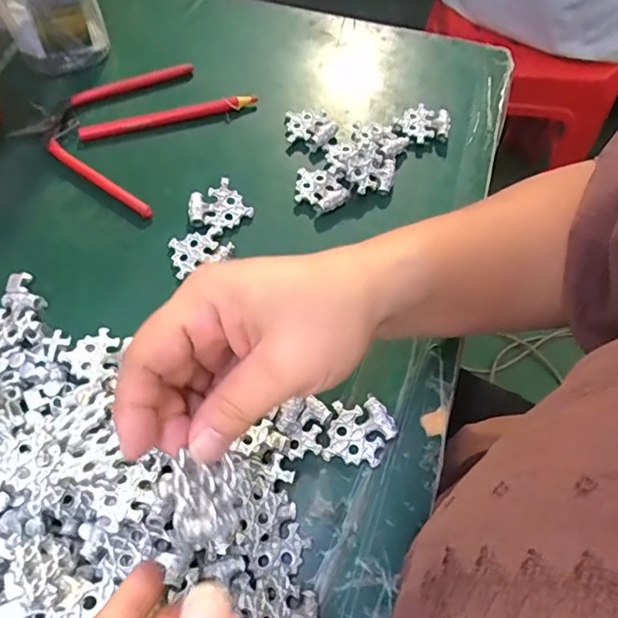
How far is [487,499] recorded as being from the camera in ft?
0.675

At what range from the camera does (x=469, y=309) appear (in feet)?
0.857

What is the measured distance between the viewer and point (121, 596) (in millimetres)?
189

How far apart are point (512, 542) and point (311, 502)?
0.127m

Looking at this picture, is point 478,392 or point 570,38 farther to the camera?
point 570,38

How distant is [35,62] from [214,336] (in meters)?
0.376

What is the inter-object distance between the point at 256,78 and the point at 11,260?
0.785 feet

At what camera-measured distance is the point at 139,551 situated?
247 millimetres

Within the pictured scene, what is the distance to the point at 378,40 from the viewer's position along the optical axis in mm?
459

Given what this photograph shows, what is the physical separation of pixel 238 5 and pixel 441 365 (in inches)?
14.67

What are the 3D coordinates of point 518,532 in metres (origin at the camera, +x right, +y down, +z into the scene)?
(0.076, 0.081, 0.189)

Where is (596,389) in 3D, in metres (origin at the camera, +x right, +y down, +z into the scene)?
(0.114, 0.032, 0.205)

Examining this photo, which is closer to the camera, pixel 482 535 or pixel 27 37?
pixel 482 535

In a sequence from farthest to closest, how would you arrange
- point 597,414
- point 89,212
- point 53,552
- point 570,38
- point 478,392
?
point 570,38, point 478,392, point 89,212, point 53,552, point 597,414

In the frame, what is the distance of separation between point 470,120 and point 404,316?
0.841 feet

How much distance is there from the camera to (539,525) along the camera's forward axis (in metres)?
0.184

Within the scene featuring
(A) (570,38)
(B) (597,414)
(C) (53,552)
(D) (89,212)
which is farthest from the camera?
(A) (570,38)

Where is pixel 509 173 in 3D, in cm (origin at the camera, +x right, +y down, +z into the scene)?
(45.7, -30.8, 118.3)

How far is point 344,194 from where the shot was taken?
374mm

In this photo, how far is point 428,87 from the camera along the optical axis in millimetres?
437

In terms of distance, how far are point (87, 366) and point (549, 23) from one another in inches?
31.29

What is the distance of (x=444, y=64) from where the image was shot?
0.452 meters

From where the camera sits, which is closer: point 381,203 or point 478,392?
point 381,203
